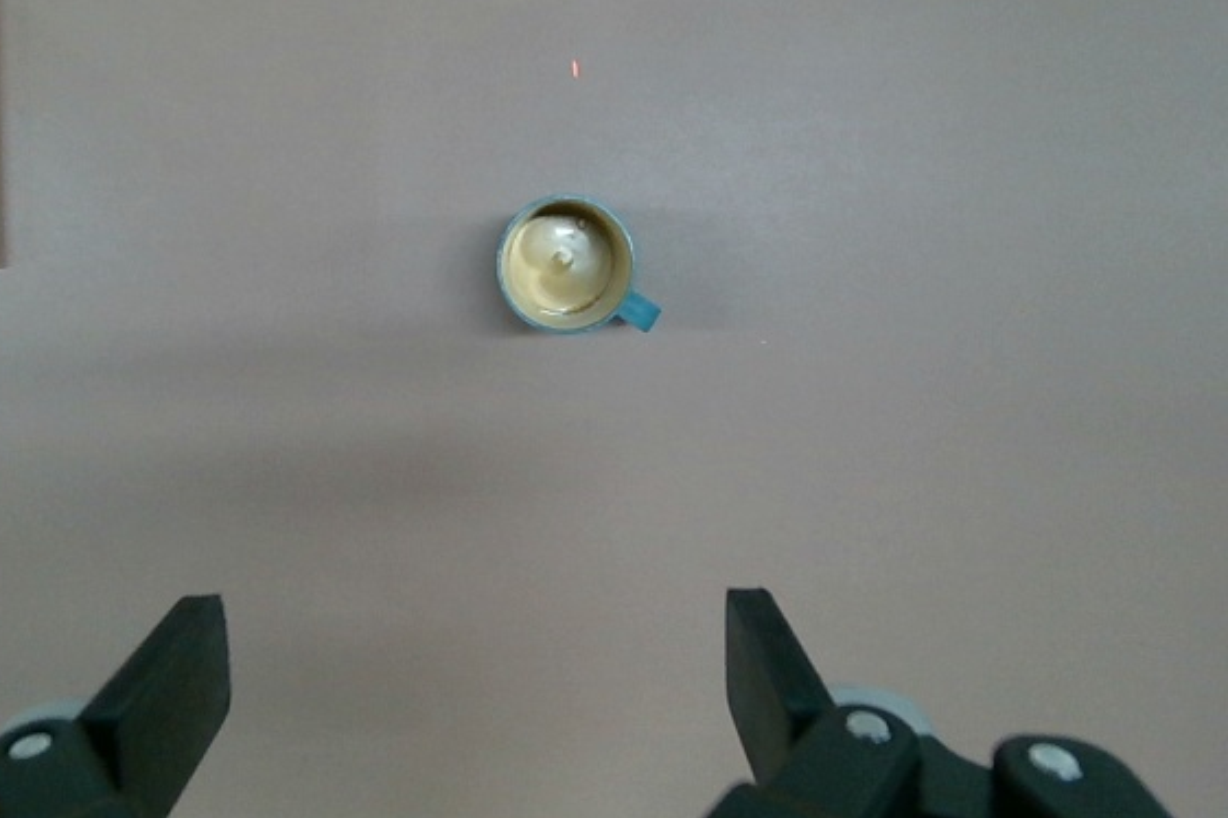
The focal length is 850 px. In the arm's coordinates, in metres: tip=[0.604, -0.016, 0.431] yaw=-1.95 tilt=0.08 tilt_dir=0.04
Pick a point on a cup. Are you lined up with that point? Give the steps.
Cup: pixel (570, 265)
Where the gripper would land: (533, 359)
Offset right in the picture: about 0.026 m
Offset up in the picture: about 0.064 m
Picture right, in the arm's axes = (cos(yaw), sin(yaw)) = (cos(-1.95), sin(-1.95)) = (-0.370, -0.929)
Picture up, in the arm's axes = (-sin(yaw), cos(yaw)) = (0.929, -0.370)
Move = offset right * picture right + offset up * picture up = 0.026 * (-0.370, -0.929) + 0.064 * (0.929, -0.370) = (0.050, -0.048) m
Target = tip + move = (0.604, -0.016) + (0.050, -0.048) = (0.654, -0.064) m
Length of the move = sqrt(0.050^2 + (-0.048)^2) = 0.069 m
Lined up (within 0.02 m)? 0.069 >= 0.02, so no
